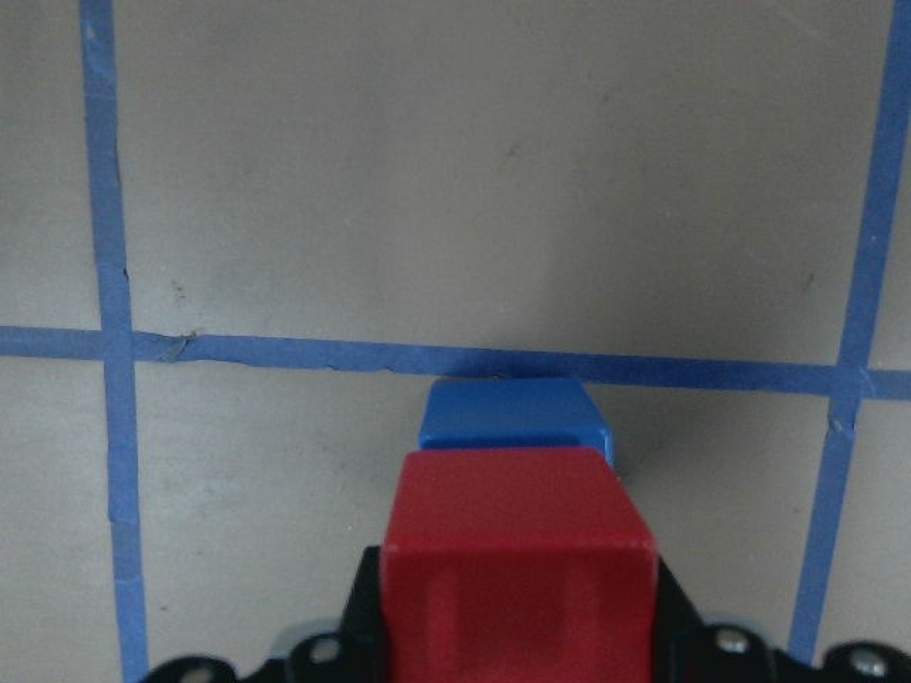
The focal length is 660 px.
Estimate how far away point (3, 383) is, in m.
0.217
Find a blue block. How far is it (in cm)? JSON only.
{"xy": [488, 413], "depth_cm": 18.1}
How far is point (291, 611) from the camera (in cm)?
23.3
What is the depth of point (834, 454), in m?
0.219
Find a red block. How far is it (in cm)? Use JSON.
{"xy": [520, 561], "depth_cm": 11.8}
